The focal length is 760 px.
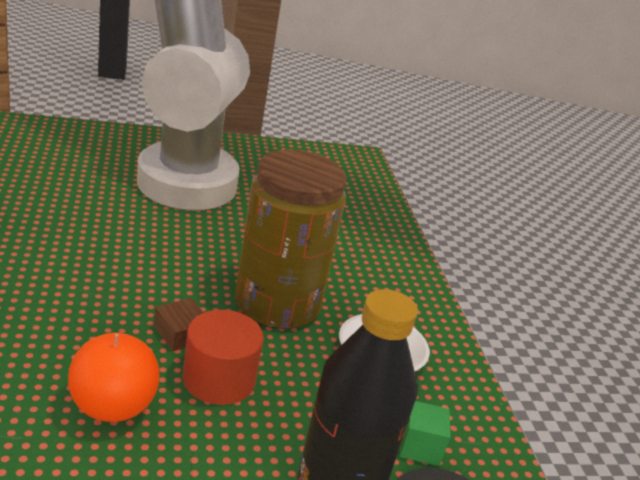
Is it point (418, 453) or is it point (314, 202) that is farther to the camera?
point (314, 202)

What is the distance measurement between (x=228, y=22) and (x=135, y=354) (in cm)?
137.9

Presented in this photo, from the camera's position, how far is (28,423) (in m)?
0.548

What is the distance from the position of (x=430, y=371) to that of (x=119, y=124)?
544 mm

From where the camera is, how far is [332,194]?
628 millimetres

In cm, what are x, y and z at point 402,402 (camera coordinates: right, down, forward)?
(4.8, 9.4, 44.4)

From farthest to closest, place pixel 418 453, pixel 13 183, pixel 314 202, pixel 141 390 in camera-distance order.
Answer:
pixel 13 183, pixel 314 202, pixel 418 453, pixel 141 390

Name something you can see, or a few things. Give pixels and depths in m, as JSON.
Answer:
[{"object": "bottle", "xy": [364, 396], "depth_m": 0.437}, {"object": "block", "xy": [426, 434], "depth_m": 0.573}, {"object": "jar", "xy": [289, 238], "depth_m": 0.635}, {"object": "cylinder", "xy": [222, 356], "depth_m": 0.573}]

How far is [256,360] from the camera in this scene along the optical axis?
0.595m

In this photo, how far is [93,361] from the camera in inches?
21.04

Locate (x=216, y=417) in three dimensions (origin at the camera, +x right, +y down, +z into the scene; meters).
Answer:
(-0.080, 0.137, 0.587)

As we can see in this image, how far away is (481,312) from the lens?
6.889 ft

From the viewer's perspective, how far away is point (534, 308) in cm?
216.5

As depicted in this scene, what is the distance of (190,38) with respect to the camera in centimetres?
75.8

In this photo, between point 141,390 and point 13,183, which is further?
point 13,183

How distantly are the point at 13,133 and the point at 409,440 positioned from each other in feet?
2.039

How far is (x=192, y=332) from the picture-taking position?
23.24 inches

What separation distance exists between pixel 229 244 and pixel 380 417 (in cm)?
39.1
